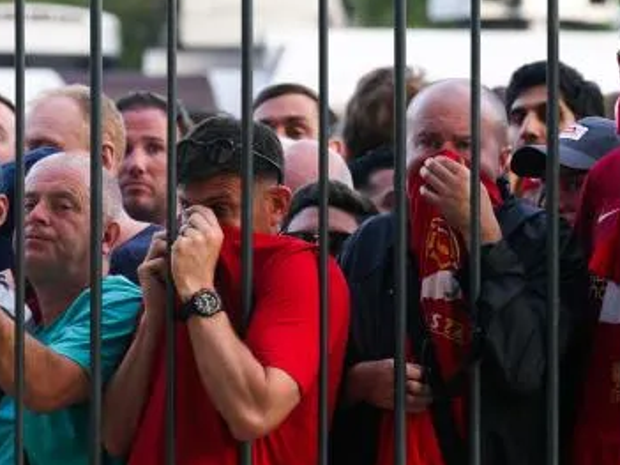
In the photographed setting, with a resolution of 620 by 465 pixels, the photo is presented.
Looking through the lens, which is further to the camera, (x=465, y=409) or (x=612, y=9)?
(x=612, y=9)

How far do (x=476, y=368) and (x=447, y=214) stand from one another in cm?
54

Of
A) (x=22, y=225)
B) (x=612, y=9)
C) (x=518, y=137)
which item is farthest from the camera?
(x=612, y=9)

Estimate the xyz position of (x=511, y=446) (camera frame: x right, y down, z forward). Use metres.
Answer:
(0.42, 0.45, 10.45)

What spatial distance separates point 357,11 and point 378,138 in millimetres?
61071

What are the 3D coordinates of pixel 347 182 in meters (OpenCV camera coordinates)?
(0.11, -0.14, 14.27)

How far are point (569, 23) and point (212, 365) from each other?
78.7 feet

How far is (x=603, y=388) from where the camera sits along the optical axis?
10.5 metres

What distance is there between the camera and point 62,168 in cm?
1199

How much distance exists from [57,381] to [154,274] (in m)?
0.43

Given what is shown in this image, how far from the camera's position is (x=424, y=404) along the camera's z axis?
1051 cm

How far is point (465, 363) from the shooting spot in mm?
10280

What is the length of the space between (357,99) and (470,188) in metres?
7.46

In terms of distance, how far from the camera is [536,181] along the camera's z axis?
13.8m

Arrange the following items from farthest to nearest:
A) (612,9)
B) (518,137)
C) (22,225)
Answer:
1. (612,9)
2. (518,137)
3. (22,225)

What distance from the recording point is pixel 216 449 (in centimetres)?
1049

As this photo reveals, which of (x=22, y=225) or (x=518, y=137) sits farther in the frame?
(x=518, y=137)

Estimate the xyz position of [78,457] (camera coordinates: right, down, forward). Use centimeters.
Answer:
(-52, 50, 1108)

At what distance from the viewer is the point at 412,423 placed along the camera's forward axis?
1062 centimetres

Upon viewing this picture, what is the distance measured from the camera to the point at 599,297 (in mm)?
10556

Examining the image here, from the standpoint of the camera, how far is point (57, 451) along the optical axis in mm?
11077

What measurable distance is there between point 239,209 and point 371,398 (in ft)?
1.72

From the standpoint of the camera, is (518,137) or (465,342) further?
(518,137)
